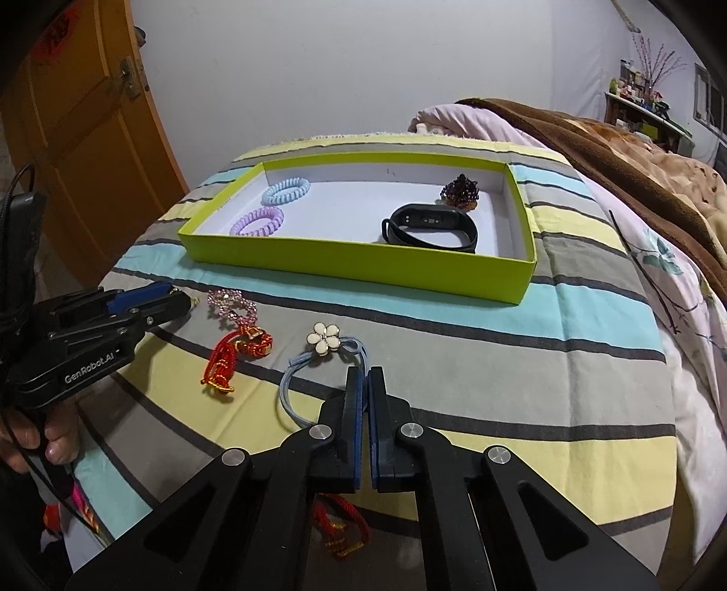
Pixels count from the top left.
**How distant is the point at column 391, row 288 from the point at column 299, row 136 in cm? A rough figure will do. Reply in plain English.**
They're about 127 cm apart.

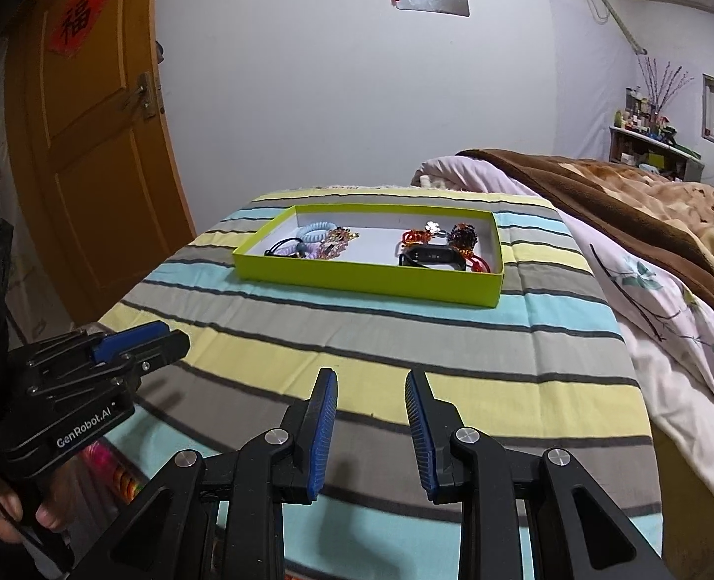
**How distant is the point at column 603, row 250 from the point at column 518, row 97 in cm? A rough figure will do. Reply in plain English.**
They're about 145 cm apart.

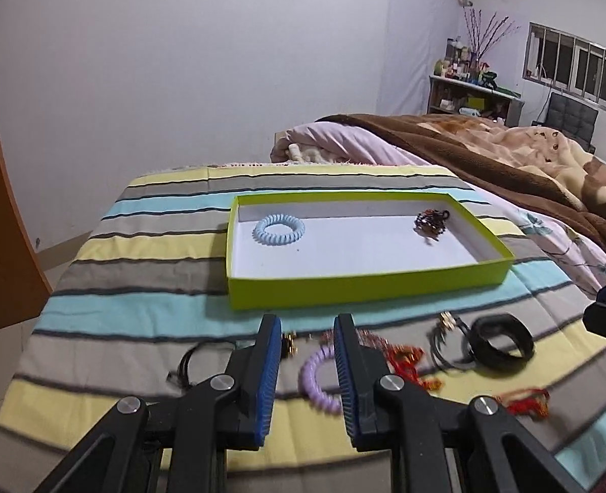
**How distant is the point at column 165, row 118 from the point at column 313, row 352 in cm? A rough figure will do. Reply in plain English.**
They're about 124 cm apart.

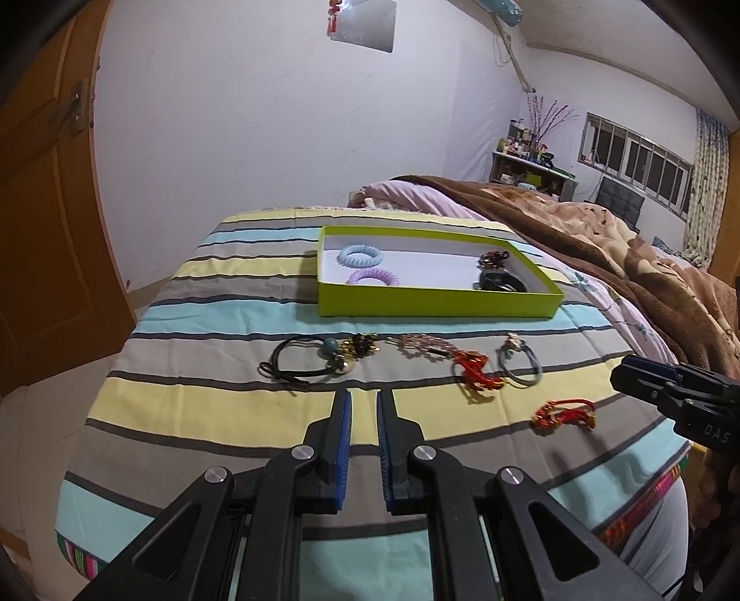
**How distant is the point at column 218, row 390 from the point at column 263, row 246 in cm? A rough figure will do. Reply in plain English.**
They're about 25 cm apart.

